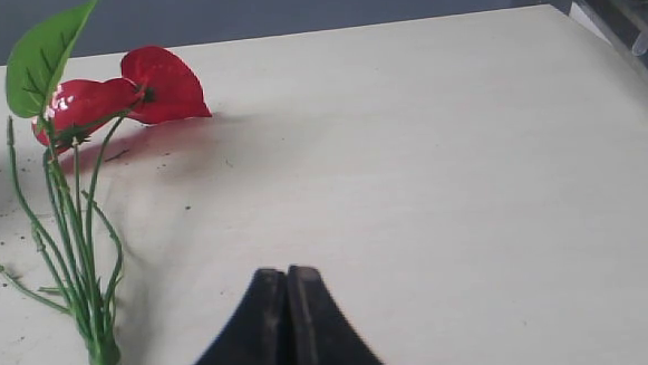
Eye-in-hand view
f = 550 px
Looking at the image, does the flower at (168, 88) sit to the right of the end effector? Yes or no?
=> No
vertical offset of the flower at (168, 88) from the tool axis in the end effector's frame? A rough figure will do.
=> 0.04 meters down
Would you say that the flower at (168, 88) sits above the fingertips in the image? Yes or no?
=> Yes
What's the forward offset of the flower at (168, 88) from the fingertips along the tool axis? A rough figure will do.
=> 0.38 meters
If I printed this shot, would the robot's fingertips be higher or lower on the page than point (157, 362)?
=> Higher
